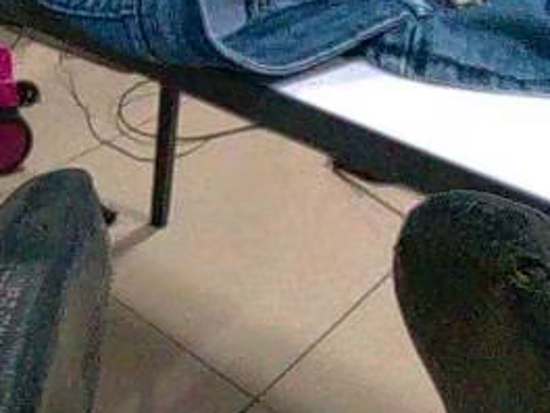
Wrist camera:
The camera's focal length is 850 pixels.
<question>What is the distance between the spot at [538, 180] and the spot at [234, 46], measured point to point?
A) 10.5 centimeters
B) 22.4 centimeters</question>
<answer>A</answer>
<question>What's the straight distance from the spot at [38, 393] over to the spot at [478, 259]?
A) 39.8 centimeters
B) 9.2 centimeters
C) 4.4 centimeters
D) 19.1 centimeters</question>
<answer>C</answer>
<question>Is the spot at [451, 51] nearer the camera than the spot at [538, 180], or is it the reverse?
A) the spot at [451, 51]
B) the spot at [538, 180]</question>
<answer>B</answer>
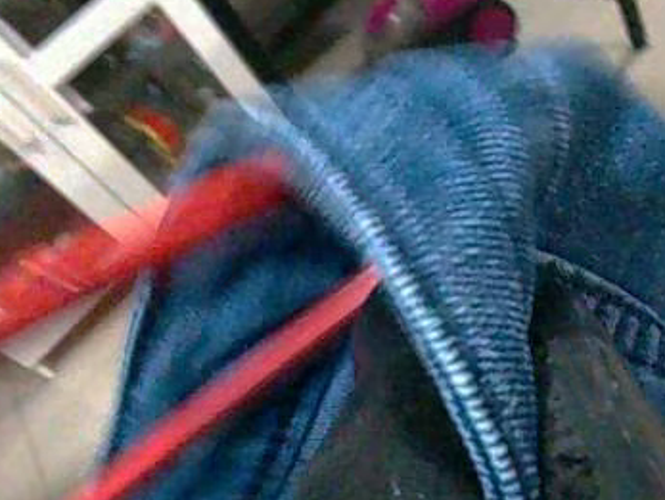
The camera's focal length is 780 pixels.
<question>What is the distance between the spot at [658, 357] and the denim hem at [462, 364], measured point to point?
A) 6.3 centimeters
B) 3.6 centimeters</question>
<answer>A</answer>
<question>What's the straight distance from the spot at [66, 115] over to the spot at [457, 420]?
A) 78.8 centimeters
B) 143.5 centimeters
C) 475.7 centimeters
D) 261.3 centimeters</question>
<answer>B</answer>
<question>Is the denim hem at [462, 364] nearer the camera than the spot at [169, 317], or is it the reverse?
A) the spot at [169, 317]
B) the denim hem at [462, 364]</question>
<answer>B</answer>
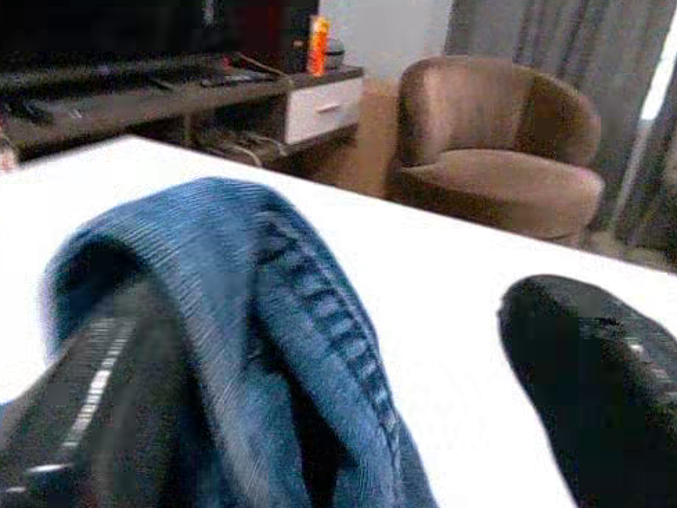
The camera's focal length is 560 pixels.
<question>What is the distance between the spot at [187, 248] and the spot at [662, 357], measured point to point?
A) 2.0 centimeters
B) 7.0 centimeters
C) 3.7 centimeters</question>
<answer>B</answer>
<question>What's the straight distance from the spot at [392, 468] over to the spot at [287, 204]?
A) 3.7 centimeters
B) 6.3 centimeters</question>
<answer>B</answer>
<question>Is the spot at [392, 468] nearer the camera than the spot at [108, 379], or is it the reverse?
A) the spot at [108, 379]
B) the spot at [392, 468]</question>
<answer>A</answer>
